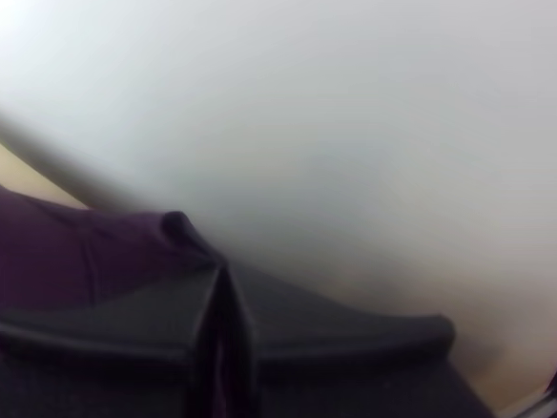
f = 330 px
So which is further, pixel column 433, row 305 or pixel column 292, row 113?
pixel column 433, row 305
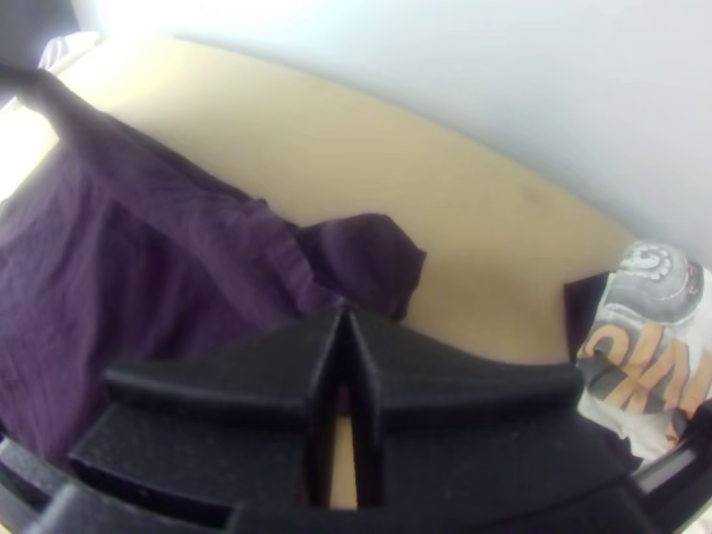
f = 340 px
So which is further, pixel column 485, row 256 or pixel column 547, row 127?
pixel column 547, row 127
